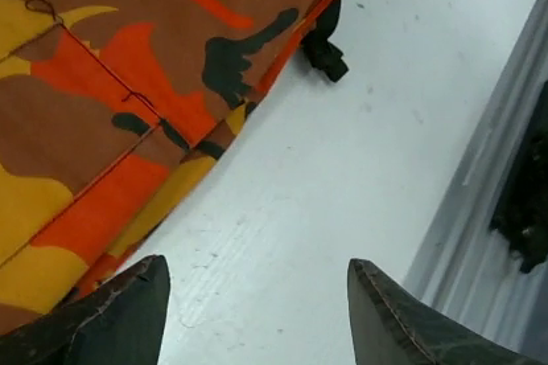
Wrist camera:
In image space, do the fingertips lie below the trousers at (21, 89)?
Yes.
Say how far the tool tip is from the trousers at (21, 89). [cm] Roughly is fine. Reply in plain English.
Distance is 17 cm.
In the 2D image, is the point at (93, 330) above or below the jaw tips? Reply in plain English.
The point at (93, 330) appears below the jaw tips in the 2D image.
